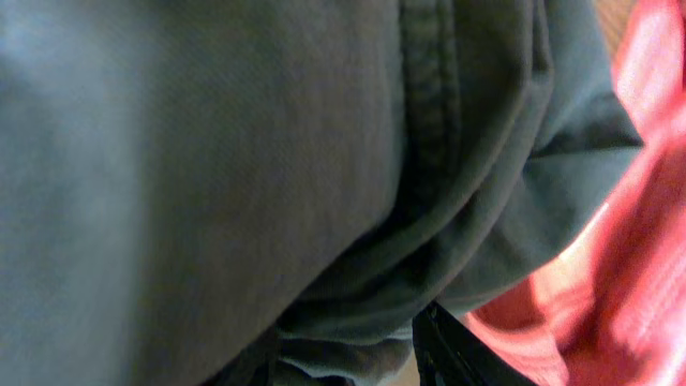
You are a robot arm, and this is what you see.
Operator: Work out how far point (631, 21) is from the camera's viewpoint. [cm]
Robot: 15.5
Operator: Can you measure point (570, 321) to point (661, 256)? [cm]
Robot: 5.6
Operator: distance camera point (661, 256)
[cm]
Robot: 17.7
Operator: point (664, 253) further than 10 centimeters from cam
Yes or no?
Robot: Yes
